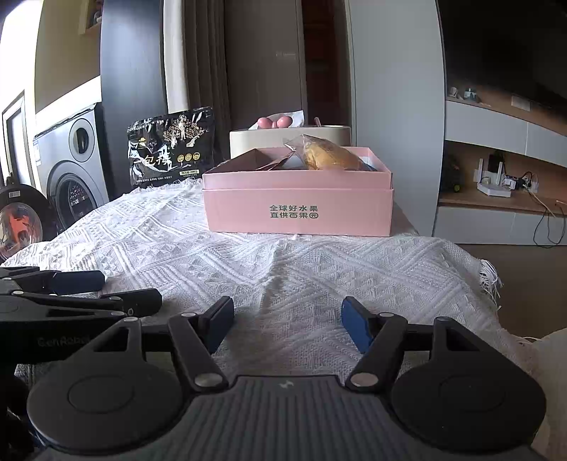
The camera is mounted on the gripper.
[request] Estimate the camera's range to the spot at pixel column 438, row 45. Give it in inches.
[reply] The spot at pixel column 438, row 45 sits about 30.9 inches away.
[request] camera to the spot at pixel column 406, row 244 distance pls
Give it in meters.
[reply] Roughly 0.203 meters from the viewpoint.
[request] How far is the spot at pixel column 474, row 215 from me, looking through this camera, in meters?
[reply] That's 1.128 meters.
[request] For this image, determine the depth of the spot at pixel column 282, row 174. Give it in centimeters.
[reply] Around 24.4 centimeters.
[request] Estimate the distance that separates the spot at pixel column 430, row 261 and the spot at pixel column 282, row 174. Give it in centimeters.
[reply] It's about 15.2 centimeters.
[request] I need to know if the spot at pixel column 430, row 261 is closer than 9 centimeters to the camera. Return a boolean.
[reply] false
